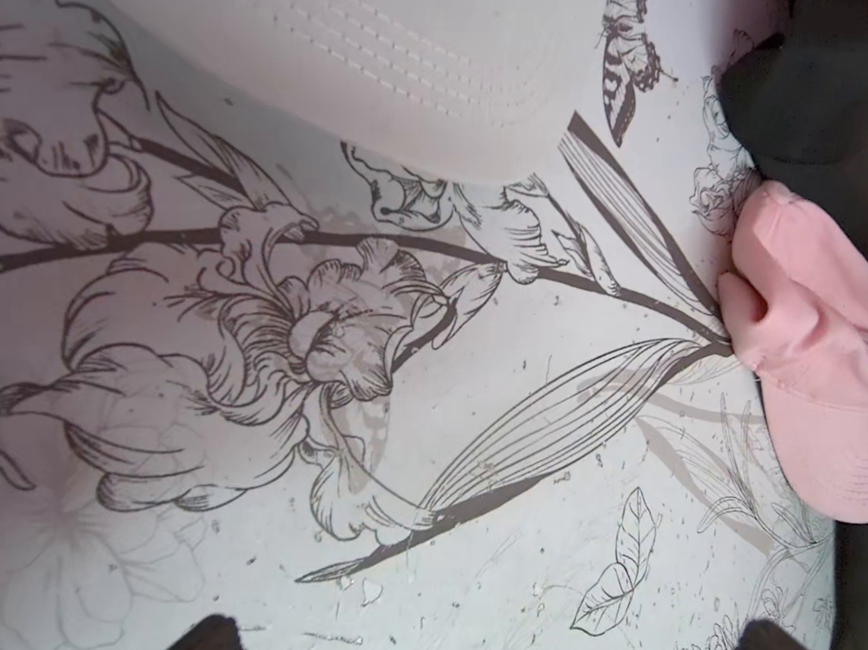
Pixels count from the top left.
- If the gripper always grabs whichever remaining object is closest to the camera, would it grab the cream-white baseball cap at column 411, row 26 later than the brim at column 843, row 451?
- No.
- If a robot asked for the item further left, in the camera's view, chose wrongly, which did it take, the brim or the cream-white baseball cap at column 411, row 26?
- The brim.
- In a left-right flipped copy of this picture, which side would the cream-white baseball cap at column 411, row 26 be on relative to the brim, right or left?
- Right.
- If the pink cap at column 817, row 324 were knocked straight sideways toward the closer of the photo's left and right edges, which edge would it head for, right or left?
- Right.
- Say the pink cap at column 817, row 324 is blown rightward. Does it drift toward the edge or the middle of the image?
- The edge.
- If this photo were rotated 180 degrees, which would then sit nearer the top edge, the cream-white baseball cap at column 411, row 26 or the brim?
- The brim.
